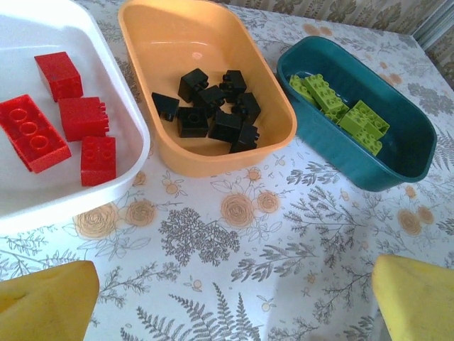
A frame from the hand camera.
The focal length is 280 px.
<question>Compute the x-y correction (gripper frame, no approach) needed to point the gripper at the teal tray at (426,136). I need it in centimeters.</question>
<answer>right by 29.0 centimetres, down by 5.9 centimetres</answer>
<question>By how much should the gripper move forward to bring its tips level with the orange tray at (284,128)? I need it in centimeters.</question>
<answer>about 24.9 centimetres</answer>
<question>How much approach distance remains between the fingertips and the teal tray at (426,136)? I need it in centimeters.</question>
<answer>about 31.9 centimetres</answer>
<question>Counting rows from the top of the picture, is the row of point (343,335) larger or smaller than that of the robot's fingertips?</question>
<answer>larger</answer>
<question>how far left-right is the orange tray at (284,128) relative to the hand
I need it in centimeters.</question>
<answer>right by 6.2 centimetres</answer>
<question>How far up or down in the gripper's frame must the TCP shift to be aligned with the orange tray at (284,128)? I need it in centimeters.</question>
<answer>down by 2.6 centimetres</answer>
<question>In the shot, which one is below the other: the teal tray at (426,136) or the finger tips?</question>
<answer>the finger tips</answer>
